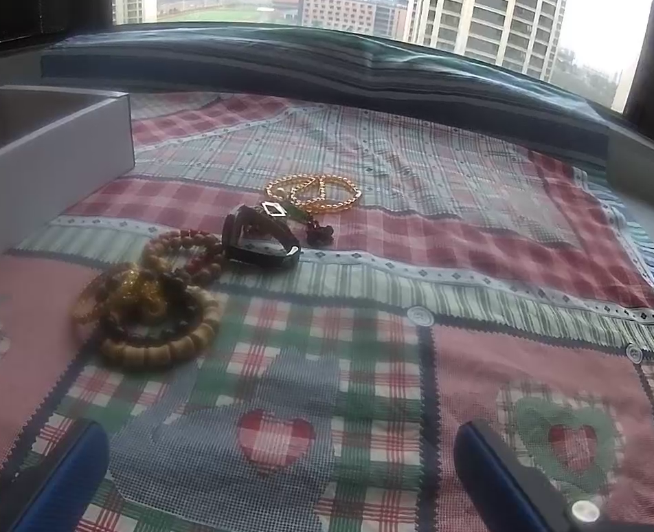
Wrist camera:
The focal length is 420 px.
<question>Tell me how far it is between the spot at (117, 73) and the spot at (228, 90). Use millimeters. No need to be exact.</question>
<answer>240</answer>
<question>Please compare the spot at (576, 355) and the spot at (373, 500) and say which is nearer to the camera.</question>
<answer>spot at (373, 500)</answer>
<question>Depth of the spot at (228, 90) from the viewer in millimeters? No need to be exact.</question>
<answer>724</answer>
